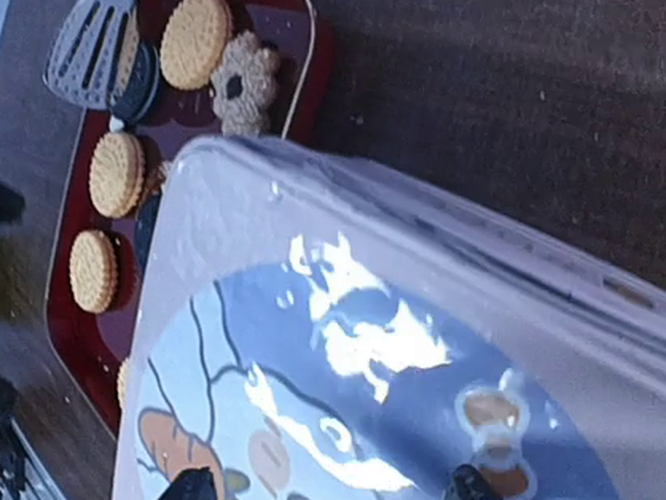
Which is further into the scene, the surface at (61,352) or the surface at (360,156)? surface at (61,352)
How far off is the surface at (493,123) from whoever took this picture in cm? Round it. 16
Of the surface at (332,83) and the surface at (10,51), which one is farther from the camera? surface at (10,51)
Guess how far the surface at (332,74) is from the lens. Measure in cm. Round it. 20
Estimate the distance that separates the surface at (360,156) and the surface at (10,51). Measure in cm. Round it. 47
